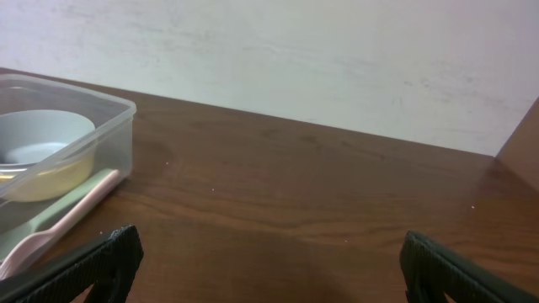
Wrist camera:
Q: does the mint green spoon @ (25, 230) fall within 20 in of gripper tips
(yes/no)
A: Yes.
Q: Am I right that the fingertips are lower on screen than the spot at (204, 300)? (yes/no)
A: No.
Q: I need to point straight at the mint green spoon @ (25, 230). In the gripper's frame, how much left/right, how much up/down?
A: It's 0.219 m left and 0.096 m down.
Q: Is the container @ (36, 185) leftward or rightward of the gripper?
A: Pretty sure it's left.
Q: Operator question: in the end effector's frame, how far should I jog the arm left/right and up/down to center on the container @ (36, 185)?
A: It's 0.195 m left and 0.051 m down in the gripper's frame.
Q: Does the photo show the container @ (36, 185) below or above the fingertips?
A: In the photo, the container @ (36, 185) is above the fingertips.
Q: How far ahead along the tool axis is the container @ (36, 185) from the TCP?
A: Something like 0.122 m.
